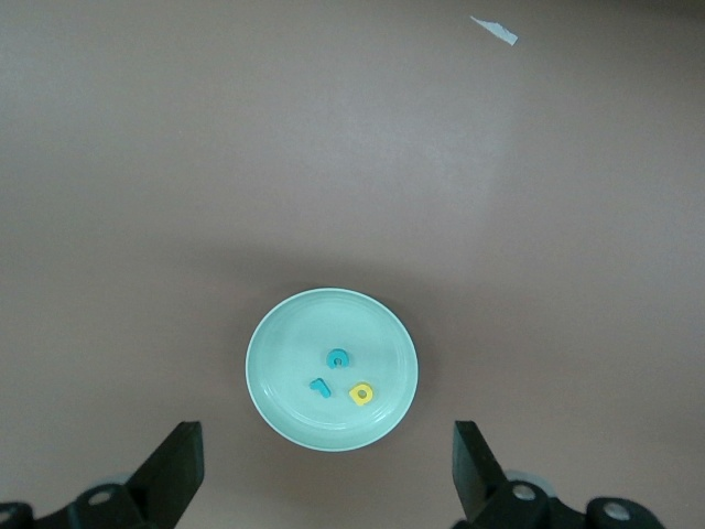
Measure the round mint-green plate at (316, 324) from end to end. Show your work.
Physical size ≈ 19.6 cm
Opposite edges: (246, 369), (416, 369)
Size in the image = 416 − 246 = 170 px
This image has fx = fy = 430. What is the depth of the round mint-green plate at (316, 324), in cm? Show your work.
Depth = focal length × physical size / size in the image = 430 × 19.6 / 170 = 49.6 cm
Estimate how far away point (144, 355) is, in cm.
52.0
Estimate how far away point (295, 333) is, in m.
0.50
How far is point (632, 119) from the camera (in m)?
0.46
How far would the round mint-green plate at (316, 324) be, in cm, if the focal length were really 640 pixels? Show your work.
Depth = focal length × physical size / size in the image = 640 × 19.6 / 170 = 73.8 cm
